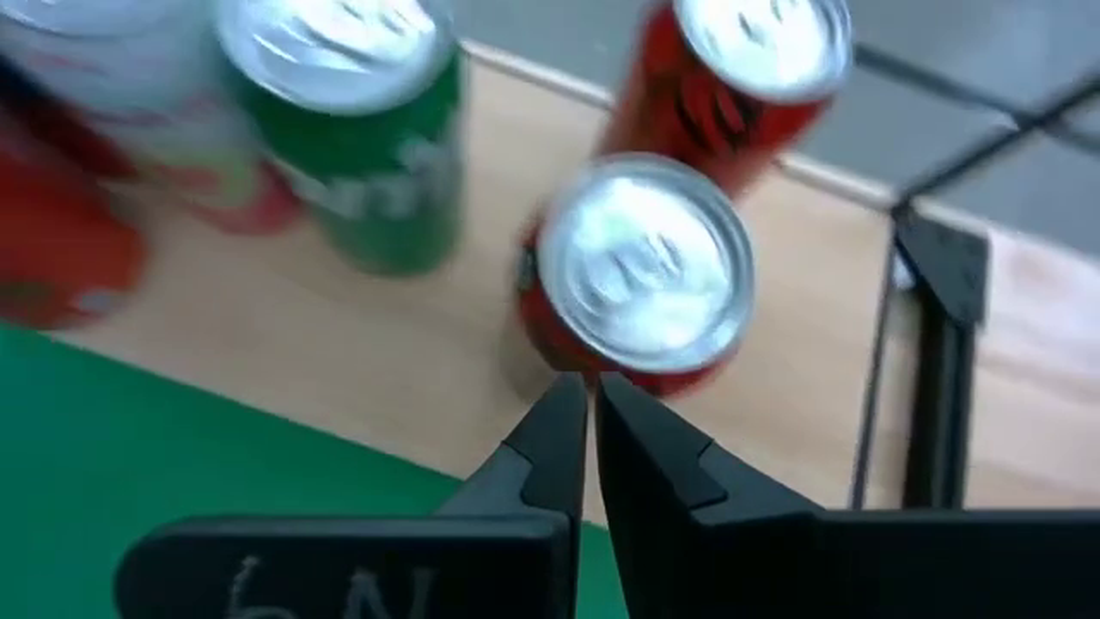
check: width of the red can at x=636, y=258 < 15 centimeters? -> Yes
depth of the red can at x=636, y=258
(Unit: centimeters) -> 14.6
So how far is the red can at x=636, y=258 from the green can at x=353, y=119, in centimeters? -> 8.0
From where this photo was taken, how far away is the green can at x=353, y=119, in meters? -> 0.137
